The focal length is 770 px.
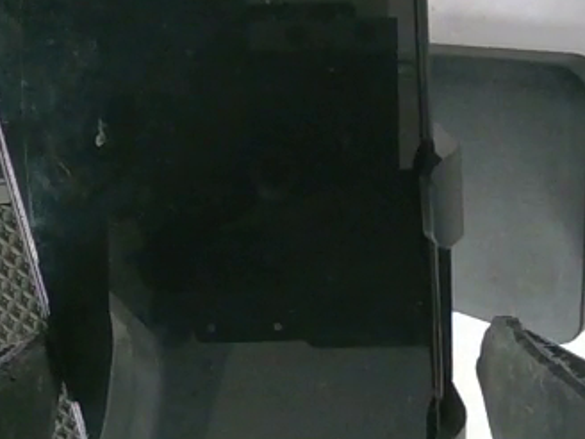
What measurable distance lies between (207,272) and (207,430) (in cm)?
3.3

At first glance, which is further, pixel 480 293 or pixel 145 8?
pixel 480 293

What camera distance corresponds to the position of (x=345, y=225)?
12.7 cm

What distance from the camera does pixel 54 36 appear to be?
117mm

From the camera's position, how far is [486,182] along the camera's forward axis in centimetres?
18.9

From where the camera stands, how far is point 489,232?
7.68 inches

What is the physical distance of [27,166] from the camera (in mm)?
126

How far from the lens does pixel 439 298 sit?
5.17 inches

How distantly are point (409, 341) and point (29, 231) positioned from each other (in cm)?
6.8

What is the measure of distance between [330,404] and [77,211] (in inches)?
2.22

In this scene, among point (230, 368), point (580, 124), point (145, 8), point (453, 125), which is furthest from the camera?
point (453, 125)

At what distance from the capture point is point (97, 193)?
0.416ft

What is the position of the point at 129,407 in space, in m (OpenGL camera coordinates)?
(-0.030, -0.035, -0.142)

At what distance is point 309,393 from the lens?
0.139 m

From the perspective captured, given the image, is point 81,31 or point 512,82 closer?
point 81,31

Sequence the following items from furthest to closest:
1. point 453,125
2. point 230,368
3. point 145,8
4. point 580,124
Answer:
point 453,125 → point 580,124 → point 230,368 → point 145,8

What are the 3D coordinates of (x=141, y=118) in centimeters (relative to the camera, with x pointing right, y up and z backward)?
(-2.4, 1.6, -12.1)

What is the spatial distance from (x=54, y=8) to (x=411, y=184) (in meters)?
0.061

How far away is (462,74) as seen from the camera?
0.183 metres

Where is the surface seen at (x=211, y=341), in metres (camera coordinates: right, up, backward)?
(-0.014, -0.022, -0.135)

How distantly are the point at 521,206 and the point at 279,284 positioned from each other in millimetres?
79

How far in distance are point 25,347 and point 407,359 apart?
66 mm

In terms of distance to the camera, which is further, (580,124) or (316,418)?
(580,124)
